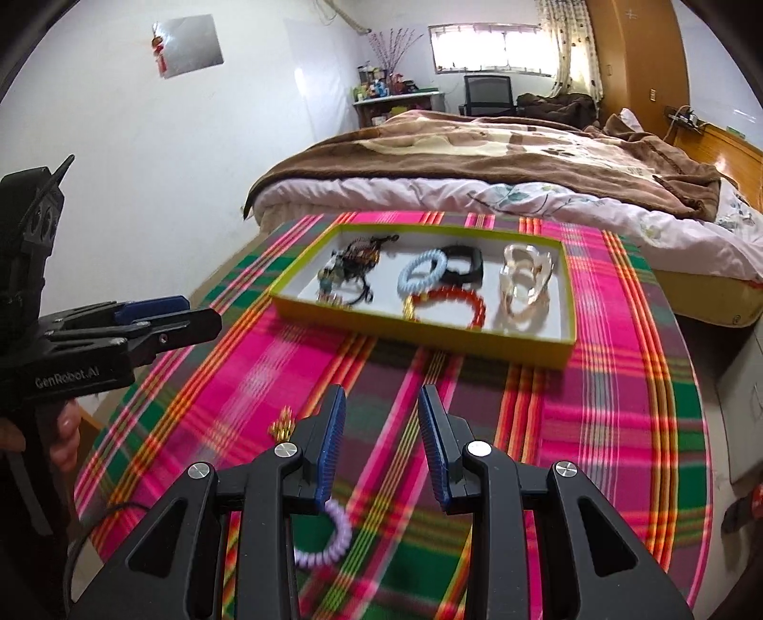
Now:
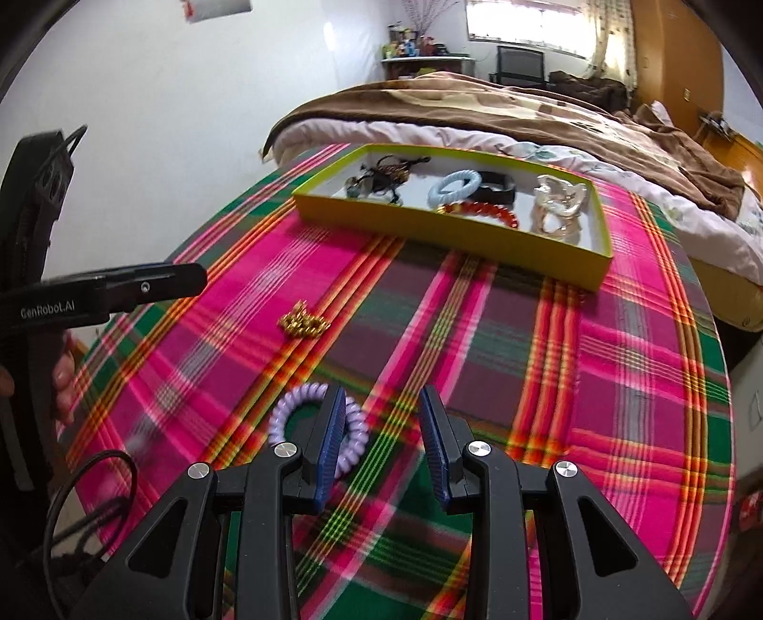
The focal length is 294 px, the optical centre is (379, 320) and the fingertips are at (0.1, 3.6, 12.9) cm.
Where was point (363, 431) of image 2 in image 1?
[348, 529]
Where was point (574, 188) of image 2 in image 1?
[541, 258]
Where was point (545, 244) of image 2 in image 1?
[508, 340]
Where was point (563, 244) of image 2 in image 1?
[526, 339]
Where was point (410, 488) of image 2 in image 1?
[390, 567]
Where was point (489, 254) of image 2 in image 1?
[456, 349]
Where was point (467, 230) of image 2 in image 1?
[432, 332]
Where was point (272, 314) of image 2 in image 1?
[262, 421]
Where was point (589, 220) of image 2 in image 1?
[558, 283]
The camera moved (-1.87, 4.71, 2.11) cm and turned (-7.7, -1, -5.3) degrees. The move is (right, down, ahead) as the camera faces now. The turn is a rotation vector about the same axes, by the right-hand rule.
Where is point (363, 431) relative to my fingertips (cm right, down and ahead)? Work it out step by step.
In image 1: (348, 529)
Lens distortion: too large to triangulate
Estimated depth ≈ 13.4 cm
Right of the camera ≈ -0.8 cm
Down from the camera ≈ 5.3 cm
Offset = (right, down, depth) − fingertips = (-0.8, 5.3, 13.4) − (0.1, 3.6, 12.9) = (-0.9, 1.7, 0.5) cm
Between the fingers? maybe
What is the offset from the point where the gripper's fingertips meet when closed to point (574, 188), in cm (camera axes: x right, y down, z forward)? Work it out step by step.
In image 1: (541, 258)
Lens distortion: too large to triangulate
Estimated depth ≈ 20.1 cm
Right of the camera ≈ 17.6 cm
Down from the camera ≈ -11.9 cm
Offset = (right, down, depth) − fingertips = (17.6, -11.9, 20.1) − (0.1, 3.6, 12.9) = (17.5, -15.5, 7.2) cm
Between the fingers? no
